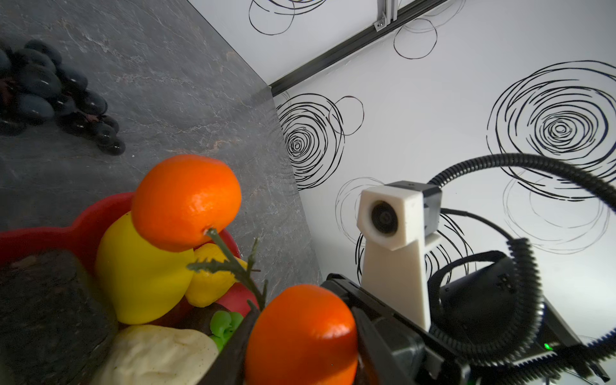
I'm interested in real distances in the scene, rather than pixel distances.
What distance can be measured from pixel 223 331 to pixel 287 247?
0.990ft

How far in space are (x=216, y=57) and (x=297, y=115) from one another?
1.148 ft

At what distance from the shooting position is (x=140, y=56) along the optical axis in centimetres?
27.9

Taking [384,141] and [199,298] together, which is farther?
[384,141]

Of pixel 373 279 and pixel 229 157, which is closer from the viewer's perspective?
pixel 373 279

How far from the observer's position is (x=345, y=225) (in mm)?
688

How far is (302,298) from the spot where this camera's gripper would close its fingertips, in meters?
0.027

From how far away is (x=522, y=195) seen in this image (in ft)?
1.802

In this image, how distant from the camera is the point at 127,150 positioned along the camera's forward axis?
228mm

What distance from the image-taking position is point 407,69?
2.166 feet

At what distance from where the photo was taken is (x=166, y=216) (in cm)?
7.7

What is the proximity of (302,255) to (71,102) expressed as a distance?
0.476m

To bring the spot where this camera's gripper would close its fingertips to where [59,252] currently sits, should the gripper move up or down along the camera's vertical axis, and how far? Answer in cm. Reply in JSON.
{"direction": "up", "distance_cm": 2.1}

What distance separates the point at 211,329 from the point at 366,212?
6.59 inches

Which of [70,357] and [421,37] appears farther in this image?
[421,37]

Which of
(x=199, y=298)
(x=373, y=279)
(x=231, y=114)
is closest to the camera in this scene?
(x=373, y=279)

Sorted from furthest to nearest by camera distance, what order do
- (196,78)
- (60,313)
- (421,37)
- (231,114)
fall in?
(421,37), (231,114), (196,78), (60,313)

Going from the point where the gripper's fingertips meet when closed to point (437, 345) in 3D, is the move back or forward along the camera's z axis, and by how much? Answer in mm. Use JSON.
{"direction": "forward", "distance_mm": 30}

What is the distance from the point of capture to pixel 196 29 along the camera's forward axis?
42.2 cm

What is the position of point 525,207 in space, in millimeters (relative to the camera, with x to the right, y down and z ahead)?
(558, 30, 546)

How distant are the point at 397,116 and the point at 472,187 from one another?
0.908ft

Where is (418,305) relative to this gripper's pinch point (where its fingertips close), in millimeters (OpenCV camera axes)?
(71, 15, 41)

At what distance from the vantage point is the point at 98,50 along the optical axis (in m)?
0.232

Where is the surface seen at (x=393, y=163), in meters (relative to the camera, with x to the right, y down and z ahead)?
(0.266, -0.087, 0.654)

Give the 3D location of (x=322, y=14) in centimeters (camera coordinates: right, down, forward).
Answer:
(4.6, -46.4, 59.2)

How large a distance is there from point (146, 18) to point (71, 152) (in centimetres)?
24.2

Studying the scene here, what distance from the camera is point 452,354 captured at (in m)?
0.118
